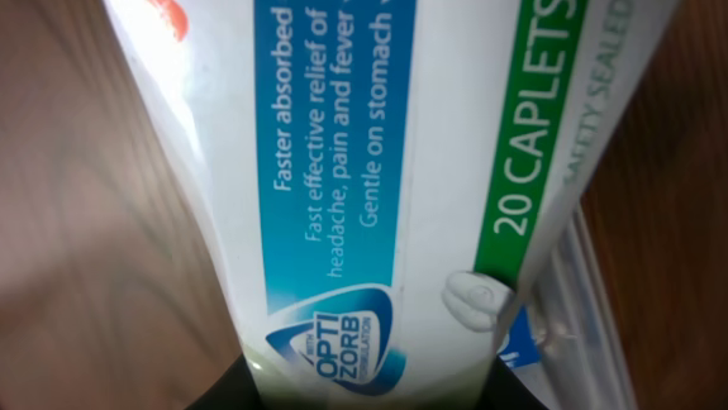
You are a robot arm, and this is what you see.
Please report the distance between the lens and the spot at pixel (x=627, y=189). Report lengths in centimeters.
22.9 cm.
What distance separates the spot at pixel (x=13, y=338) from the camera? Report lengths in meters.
0.319 m.
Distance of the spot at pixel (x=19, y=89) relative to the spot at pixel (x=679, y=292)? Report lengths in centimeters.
43.2 cm.
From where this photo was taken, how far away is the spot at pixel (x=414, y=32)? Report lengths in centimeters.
4.3 cm.
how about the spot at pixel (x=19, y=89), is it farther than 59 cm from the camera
No.
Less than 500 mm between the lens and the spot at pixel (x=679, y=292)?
Yes.
